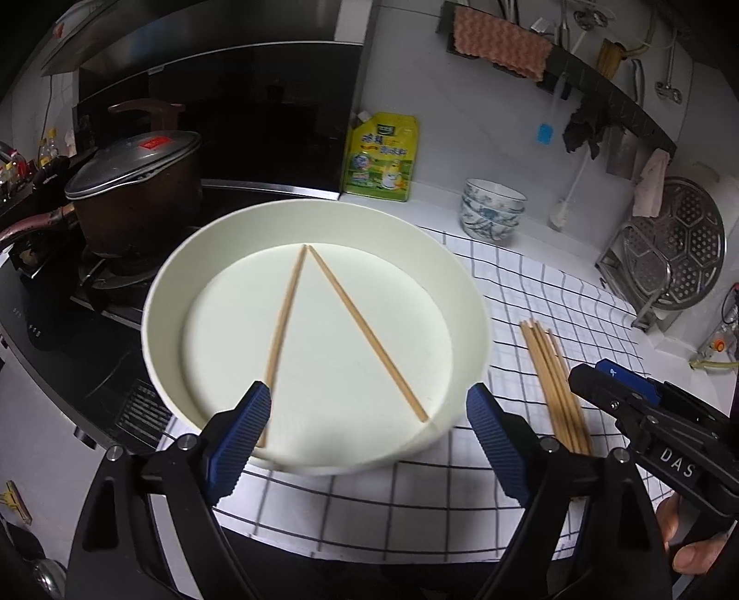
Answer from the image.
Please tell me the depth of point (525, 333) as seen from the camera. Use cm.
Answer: ~33.4 centimeters
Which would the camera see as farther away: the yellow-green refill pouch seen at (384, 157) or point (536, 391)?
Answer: the yellow-green refill pouch seen at (384, 157)
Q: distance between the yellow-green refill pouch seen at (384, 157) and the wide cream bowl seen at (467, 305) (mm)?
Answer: ~377 millimeters
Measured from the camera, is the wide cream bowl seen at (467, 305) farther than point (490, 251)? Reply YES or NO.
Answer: NO
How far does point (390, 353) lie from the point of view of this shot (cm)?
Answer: ~25.4 centimeters
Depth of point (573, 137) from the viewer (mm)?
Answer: ~339 millimeters
